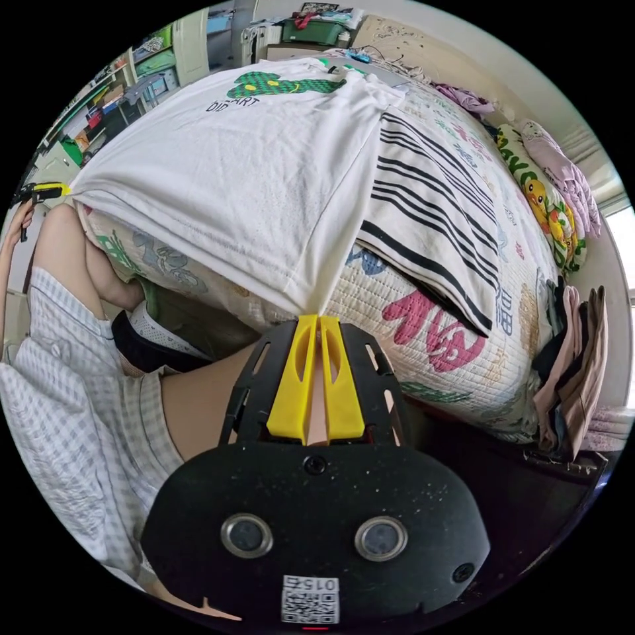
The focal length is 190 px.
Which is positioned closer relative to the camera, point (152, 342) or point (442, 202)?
point (442, 202)

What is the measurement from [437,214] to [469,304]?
0.472ft

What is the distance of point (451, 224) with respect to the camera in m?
0.223

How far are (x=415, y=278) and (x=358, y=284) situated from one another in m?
0.081

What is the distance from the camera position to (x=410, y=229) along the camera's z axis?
215mm

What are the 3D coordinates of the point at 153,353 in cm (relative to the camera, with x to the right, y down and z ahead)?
(-39.3, 7.5, 35.3)

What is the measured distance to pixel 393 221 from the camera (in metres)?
0.214

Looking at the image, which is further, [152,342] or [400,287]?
[152,342]

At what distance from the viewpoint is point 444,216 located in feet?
0.718

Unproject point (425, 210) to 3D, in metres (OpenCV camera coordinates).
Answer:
(0.167, -0.167, 0.219)

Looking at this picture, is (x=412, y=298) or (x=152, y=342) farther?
(x=152, y=342)

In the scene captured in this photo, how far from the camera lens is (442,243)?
21.3 cm

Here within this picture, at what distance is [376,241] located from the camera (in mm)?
207

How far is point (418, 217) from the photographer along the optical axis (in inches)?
8.57

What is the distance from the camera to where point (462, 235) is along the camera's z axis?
22.8 centimetres

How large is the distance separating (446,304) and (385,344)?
0.110 m

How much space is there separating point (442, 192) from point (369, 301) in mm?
241

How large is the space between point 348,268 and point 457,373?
0.849 feet

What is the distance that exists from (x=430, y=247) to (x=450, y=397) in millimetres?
312

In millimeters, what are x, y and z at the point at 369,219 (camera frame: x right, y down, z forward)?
(70, -129, 209)

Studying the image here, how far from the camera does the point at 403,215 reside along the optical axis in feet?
0.711
